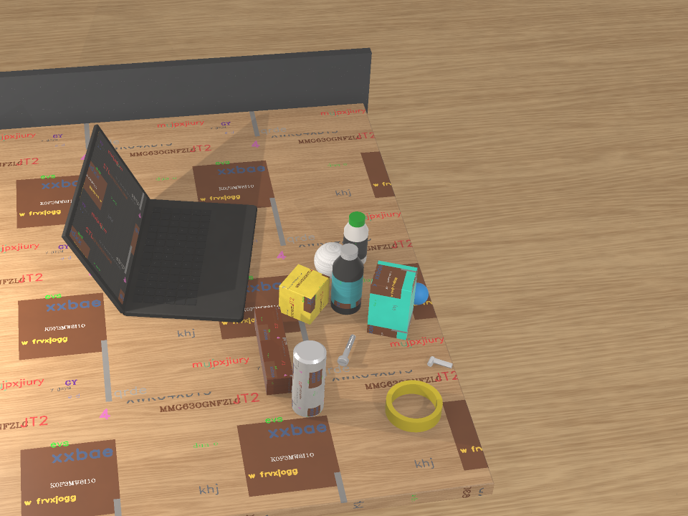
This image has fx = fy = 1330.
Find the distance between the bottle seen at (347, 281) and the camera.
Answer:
about 7.6 feet
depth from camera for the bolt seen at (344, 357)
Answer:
about 7.4 feet
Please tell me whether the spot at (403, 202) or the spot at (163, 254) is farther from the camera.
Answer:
the spot at (403, 202)
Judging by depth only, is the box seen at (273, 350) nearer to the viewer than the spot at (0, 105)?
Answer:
yes
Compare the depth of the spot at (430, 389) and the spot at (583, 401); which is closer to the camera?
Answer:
the spot at (430, 389)
